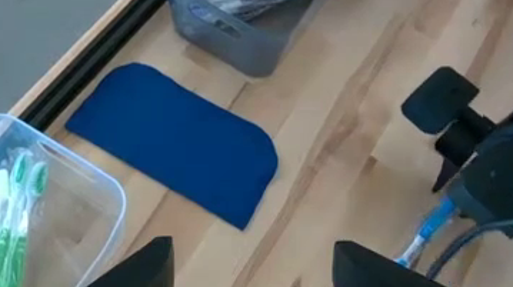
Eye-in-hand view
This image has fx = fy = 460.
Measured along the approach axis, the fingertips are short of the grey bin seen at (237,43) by 36.5 cm.
